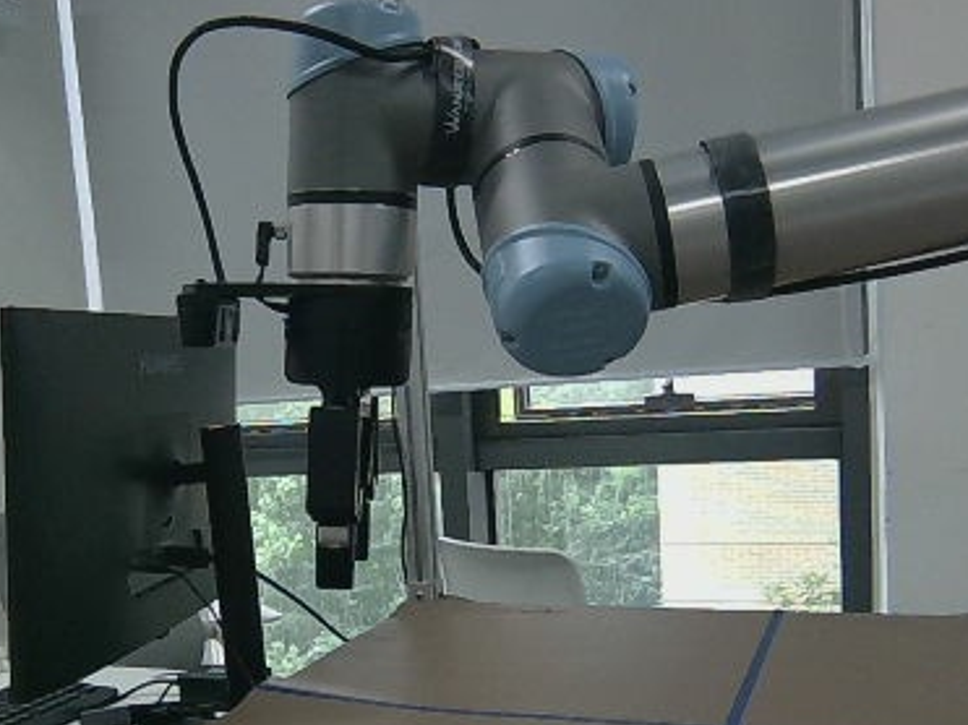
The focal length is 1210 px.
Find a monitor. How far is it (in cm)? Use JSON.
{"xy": [129, 528], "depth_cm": 112.9}
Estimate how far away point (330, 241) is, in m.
0.654
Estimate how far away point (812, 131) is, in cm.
57.1
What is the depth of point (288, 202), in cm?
67.1
